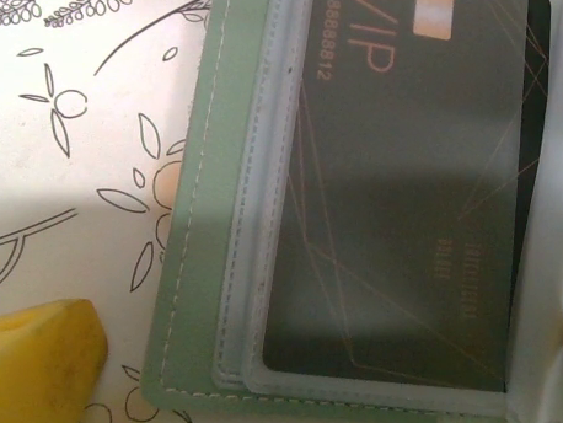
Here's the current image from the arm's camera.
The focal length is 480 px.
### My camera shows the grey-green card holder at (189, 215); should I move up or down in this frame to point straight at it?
Move the hand up.

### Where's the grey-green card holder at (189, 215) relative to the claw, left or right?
My answer: left.

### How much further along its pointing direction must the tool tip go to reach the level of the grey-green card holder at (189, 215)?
0.9 centimeters forward.

